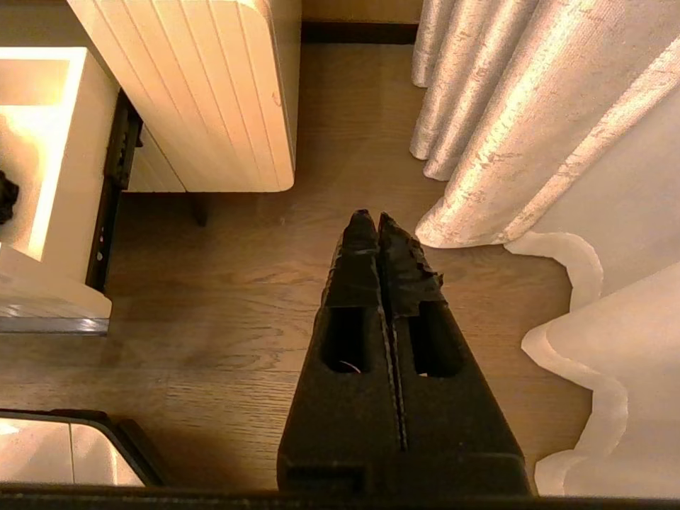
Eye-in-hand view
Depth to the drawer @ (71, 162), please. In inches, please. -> 14.4 inches, roughly.
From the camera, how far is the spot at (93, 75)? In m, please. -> That's 0.395 metres.
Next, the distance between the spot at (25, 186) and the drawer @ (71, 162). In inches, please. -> About 2.8 inches, straight-line.
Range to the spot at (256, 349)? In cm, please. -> The depth is 63.6 centimetres.
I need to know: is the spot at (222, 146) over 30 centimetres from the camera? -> Yes
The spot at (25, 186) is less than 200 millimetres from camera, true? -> No
